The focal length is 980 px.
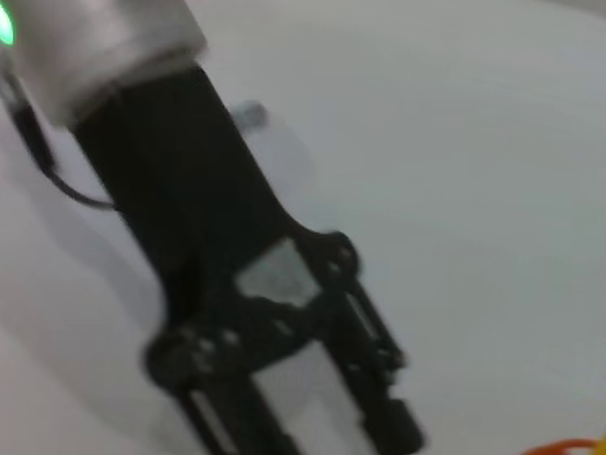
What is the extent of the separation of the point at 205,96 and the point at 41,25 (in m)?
0.048

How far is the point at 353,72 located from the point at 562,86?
0.147 metres

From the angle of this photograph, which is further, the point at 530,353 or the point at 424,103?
the point at 424,103

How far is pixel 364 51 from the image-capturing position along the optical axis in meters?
0.548

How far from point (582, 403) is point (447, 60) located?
0.784 feet

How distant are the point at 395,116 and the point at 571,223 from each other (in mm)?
107

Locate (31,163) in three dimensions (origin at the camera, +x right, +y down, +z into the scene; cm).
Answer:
(-10.9, -2.6, 40.9)

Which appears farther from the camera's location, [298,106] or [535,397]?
[298,106]

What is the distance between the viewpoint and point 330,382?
37.6 centimetres

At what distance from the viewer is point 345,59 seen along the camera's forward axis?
535 millimetres

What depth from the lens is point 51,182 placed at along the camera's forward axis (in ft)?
1.322

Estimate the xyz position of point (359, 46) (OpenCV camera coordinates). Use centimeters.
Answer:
(3.2, -10.1, 55.0)

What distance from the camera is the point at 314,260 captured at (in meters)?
0.290

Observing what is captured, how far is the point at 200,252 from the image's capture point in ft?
0.903

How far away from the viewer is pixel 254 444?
0.279 m

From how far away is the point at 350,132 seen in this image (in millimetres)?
490

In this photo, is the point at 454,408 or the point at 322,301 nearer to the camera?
the point at 322,301

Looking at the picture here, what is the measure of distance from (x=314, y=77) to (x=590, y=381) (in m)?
0.210

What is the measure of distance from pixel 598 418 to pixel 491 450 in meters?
0.059

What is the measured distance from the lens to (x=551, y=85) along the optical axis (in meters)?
0.589

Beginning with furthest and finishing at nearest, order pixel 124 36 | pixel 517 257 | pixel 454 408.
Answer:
1. pixel 517 257
2. pixel 454 408
3. pixel 124 36

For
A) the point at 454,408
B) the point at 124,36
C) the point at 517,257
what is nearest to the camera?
the point at 124,36

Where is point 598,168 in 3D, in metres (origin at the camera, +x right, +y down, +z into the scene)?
(0.165, -0.033, 0.542)
